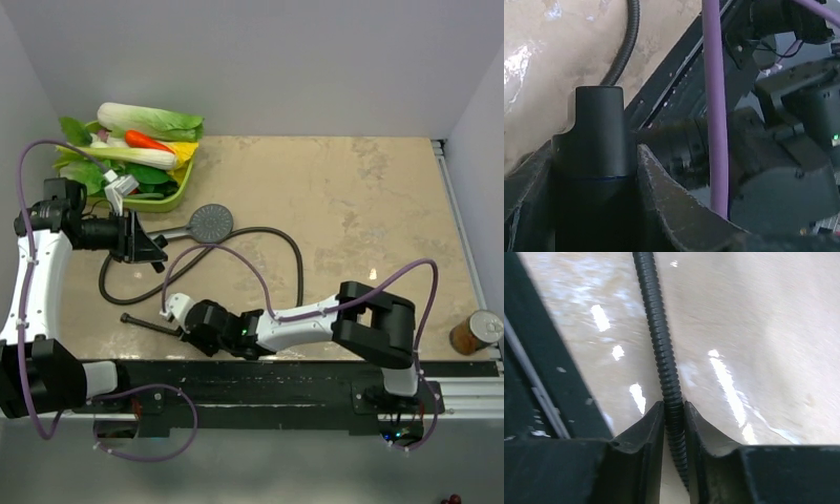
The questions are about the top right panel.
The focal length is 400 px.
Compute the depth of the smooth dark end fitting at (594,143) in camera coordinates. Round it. 11 centimetres
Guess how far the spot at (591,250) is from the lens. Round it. 10 centimetres
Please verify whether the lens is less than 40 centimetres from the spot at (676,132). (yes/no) Yes
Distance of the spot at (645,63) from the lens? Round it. 49 centimetres
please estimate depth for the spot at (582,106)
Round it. 11 centimetres
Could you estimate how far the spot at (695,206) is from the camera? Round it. 9 centimetres
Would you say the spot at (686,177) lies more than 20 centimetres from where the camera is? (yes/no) Yes
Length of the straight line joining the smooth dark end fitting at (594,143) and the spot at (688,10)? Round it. 48 centimetres
